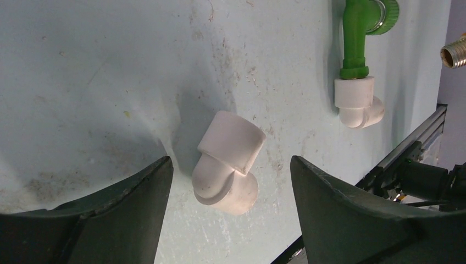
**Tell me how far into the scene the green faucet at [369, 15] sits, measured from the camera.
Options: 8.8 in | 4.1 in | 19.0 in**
8.8 in

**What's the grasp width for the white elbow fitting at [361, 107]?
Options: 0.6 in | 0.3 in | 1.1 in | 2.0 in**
2.0 in

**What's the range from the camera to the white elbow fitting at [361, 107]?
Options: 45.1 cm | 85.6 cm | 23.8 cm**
23.8 cm

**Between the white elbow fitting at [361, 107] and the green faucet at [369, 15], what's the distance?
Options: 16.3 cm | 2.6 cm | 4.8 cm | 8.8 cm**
8.8 cm

